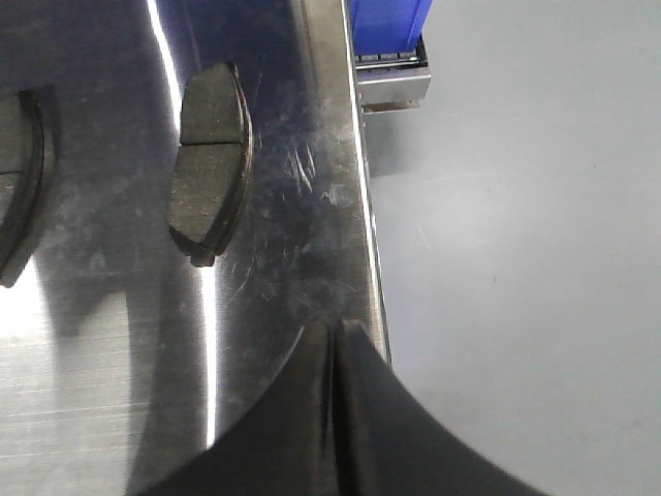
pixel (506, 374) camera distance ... 946 mm
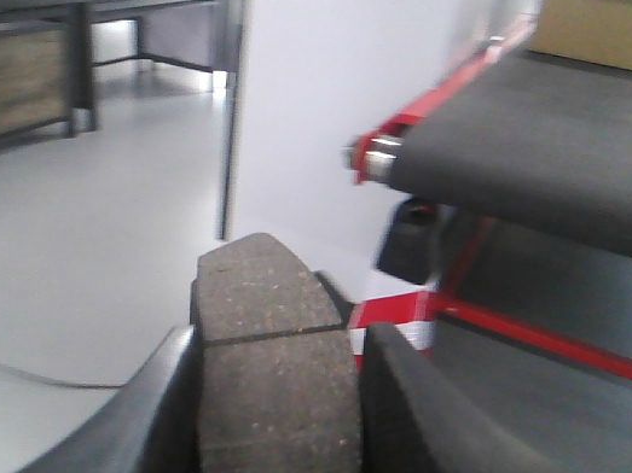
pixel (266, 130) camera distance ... 1667 mm
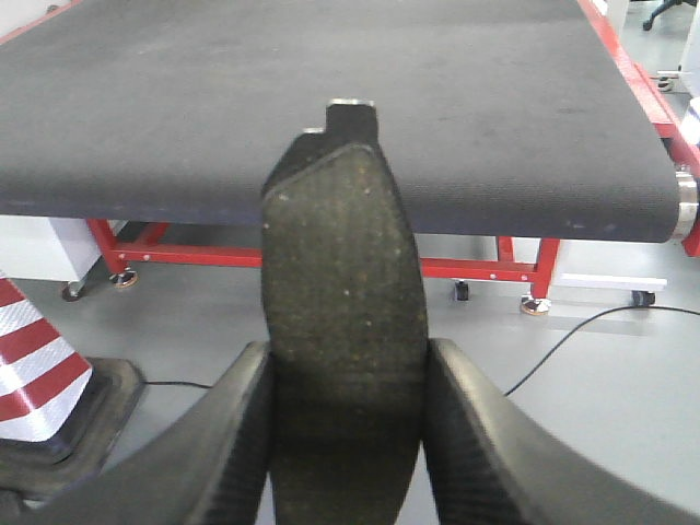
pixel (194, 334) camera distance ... 1734 mm
